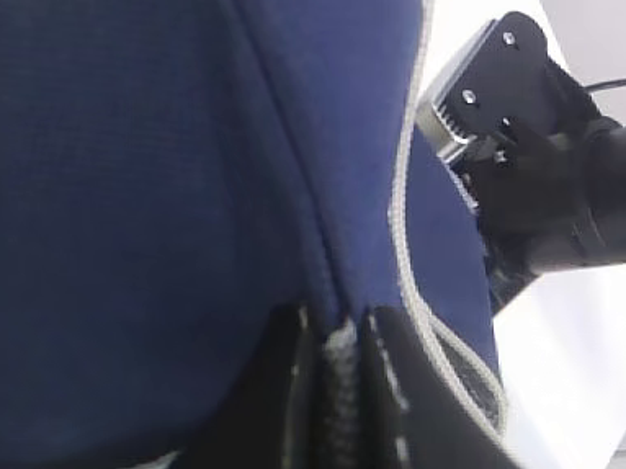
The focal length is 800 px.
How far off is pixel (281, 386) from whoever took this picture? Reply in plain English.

The picture puts pixel (281, 386) at a depth of 9.3 cm.

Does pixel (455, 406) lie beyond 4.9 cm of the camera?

yes

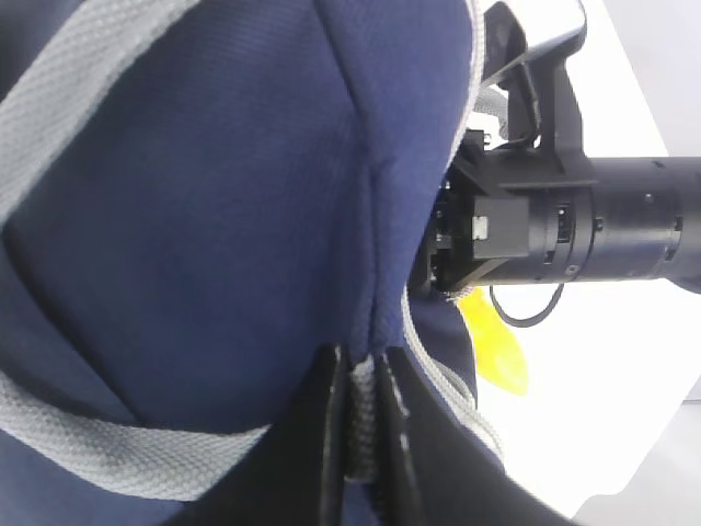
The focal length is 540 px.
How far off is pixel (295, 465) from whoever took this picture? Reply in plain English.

The picture puts pixel (295, 465) at a depth of 7.3 cm.

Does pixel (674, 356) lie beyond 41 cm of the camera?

yes

